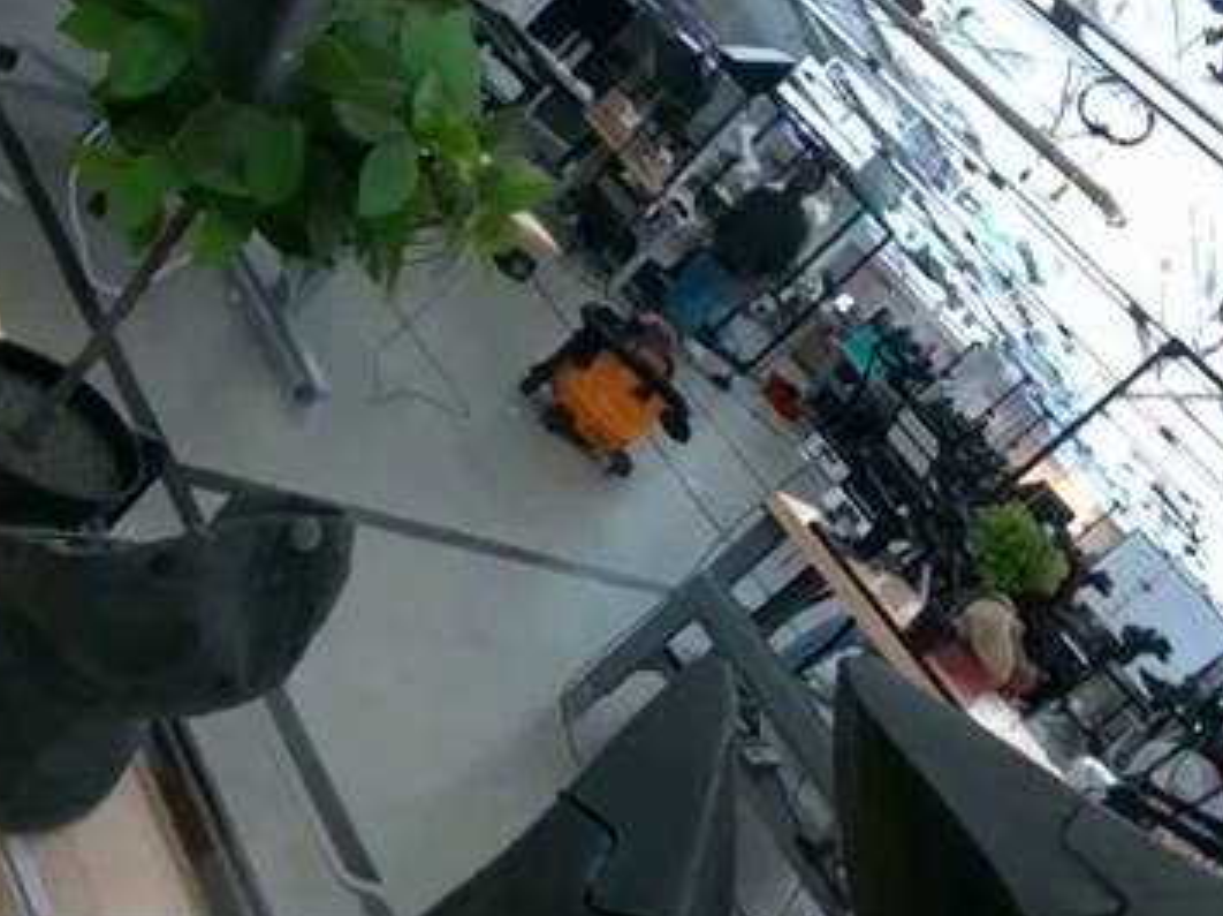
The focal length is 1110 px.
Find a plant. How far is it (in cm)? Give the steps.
Pixel: (1020, 561)
Endpoints: (1017, 502), (1017, 592)
Size in the image = 592 - 502 = 90 px
True size ~ 21.8 cm
Depth = focal length * true size / size in the image = 1110 * 21.8 / 90 = 268.9 cm
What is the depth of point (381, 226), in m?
0.501
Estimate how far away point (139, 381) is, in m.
2.613
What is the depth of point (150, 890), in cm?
57.1
